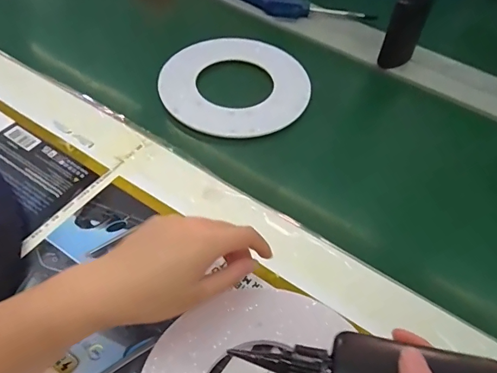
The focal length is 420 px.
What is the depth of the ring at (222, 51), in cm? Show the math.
Endpoints: (157, 88), (311, 88)
Actual span ≈ 20.3 cm
Span in the image = 311 − 157 = 154 px
Distance = focal length × actual span / span in the image = 420 × 20.3 / 154 = 55.4 cm
